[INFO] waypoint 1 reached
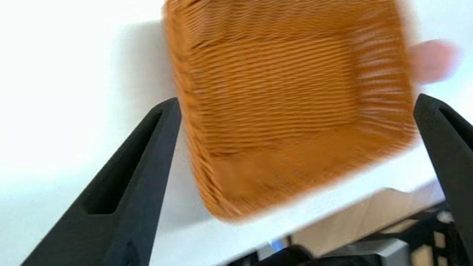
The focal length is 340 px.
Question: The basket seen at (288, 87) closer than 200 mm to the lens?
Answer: no

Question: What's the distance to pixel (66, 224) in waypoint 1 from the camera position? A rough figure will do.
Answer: 76 mm

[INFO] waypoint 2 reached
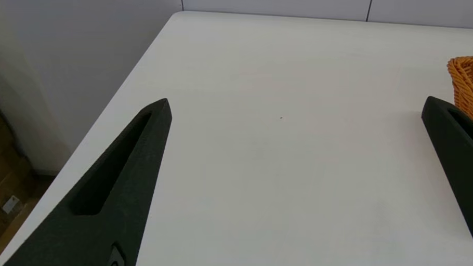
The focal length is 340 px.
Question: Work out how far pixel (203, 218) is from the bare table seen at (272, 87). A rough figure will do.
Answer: 235 mm

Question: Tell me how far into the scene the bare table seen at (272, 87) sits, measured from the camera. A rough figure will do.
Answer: 491 mm

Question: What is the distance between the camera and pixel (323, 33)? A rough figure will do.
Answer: 626 mm

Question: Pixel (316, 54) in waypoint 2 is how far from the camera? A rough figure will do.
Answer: 564 mm

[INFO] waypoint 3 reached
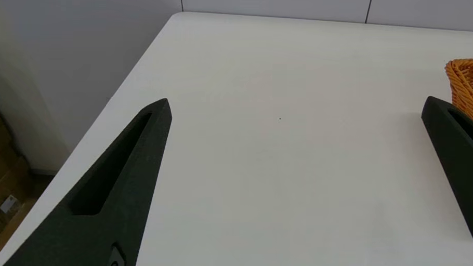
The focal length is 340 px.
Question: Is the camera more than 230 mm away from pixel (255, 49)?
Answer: yes

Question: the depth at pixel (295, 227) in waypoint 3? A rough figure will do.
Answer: 323 mm

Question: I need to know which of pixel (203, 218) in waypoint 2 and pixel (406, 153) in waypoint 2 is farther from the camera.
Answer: pixel (406, 153) in waypoint 2

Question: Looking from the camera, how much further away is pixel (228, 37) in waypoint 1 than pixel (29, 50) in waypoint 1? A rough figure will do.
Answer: 67 mm

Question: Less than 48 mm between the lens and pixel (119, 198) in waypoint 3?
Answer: no

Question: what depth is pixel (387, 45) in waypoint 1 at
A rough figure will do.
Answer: 398 mm

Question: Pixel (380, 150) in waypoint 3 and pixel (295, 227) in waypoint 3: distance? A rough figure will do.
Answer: 159 mm

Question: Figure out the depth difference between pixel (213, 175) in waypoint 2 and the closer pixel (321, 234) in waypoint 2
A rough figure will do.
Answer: 57 mm

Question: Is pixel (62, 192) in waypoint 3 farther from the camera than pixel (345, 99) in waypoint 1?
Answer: no

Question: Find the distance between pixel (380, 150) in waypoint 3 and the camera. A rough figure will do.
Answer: 398 mm

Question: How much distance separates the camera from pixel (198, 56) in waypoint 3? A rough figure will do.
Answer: 558 mm

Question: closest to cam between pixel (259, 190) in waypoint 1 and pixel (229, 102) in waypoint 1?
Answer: pixel (259, 190) in waypoint 1

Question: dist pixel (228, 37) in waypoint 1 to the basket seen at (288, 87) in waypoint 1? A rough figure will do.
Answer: 96 mm

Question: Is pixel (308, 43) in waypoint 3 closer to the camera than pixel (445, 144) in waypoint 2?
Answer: no

